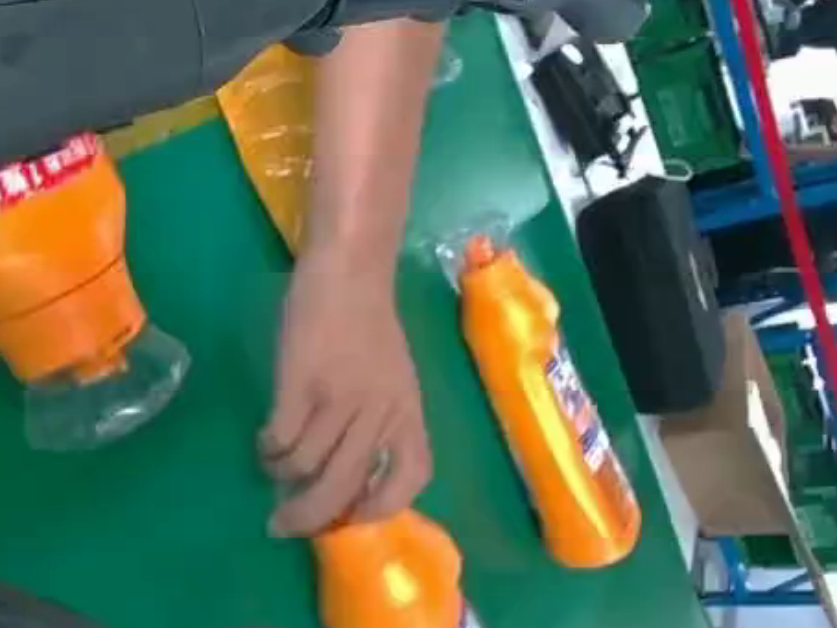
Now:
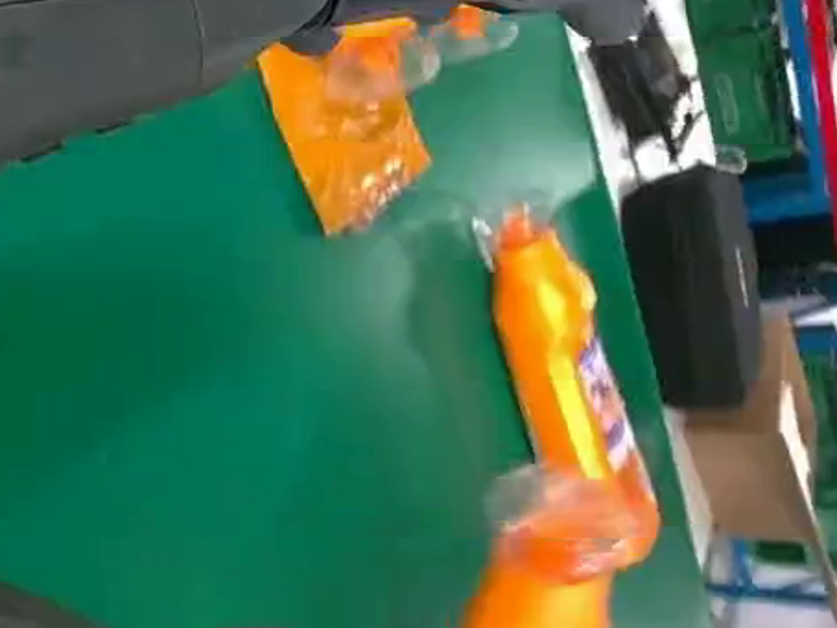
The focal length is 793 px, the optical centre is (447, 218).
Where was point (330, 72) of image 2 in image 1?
[289, 116]
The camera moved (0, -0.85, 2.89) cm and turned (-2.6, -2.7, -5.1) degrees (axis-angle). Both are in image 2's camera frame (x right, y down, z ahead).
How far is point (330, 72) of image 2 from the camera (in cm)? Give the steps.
In image 1: (289, 116)
Lens distortion: small
With the camera's turn undone = (289, 116) rotated by (2.6, 2.7, 5.1) degrees = (338, 68)
Parallax in x = 338 - 330 = 8 px, too small to triangulate
Depth by eye ≈ 44.9 cm
